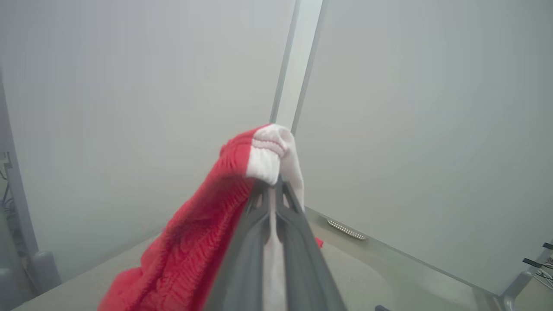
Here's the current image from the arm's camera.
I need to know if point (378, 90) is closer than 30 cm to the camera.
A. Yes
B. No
B
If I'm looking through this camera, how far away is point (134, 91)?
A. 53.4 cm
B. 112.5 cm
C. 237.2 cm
A
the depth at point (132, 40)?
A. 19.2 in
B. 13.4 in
A
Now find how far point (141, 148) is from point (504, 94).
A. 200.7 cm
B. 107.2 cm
B
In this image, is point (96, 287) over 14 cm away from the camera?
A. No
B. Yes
B
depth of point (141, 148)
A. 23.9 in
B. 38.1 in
A
